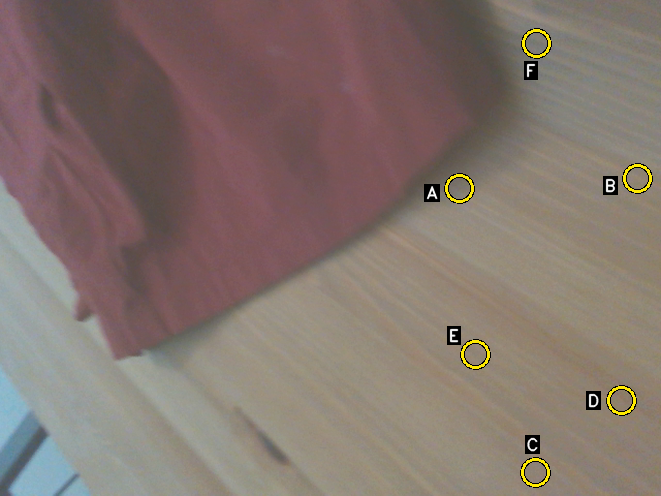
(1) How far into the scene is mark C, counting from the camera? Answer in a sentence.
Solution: It's about 17.9 cm away.
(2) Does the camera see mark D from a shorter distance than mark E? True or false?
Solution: True
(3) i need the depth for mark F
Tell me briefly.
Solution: 15.5 cm, roughly.
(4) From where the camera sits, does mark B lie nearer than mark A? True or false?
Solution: True
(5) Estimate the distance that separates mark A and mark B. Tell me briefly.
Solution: Close to 4.7 cm.
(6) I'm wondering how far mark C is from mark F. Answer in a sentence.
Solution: It's about 11.7 cm.
